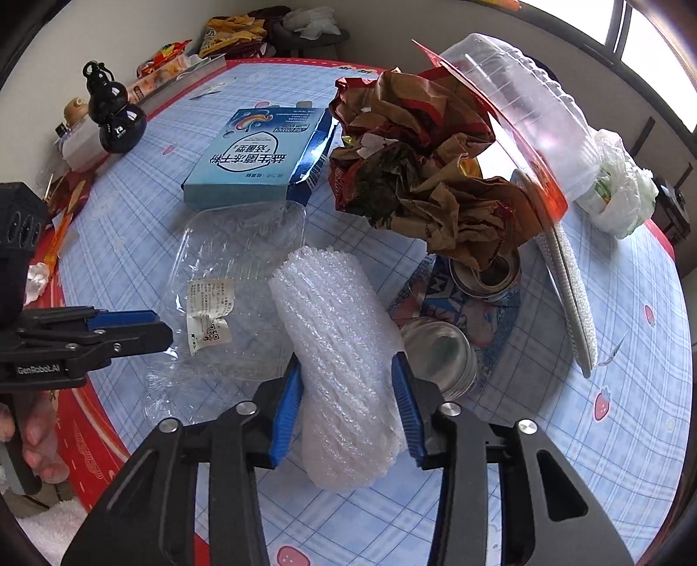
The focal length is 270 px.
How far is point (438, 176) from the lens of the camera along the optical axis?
0.413ft

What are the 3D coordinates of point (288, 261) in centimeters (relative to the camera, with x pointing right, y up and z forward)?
(-2.8, 1.4, 12.6)

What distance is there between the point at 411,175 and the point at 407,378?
0.360 feet

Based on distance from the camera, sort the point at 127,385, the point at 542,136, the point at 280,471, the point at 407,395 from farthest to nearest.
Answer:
1. the point at 127,385
2. the point at 280,471
3. the point at 542,136
4. the point at 407,395

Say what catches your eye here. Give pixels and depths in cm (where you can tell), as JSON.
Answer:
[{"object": "blue box", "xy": [257, 160], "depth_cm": 21.2}, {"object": "black gourd", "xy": [116, 117]}, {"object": "white foam net sleeve", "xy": [336, 331]}, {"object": "white bag", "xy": [619, 191]}, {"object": "red label", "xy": [543, 174]}]

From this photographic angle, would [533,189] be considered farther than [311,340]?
Yes

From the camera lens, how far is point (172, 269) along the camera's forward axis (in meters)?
0.21

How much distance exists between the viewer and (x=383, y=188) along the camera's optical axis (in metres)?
0.15

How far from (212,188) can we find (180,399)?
0.586 feet

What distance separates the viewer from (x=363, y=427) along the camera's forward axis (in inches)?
3.79

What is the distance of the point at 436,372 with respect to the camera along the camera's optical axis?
0.15m

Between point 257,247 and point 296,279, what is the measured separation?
11.2 centimetres

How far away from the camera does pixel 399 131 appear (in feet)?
0.49

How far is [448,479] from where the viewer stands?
0.05 meters

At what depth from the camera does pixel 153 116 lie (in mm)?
394

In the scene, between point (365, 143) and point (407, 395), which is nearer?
point (407, 395)

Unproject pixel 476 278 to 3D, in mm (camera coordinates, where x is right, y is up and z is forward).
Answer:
(86, 7, 163)

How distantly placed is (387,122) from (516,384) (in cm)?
20.4
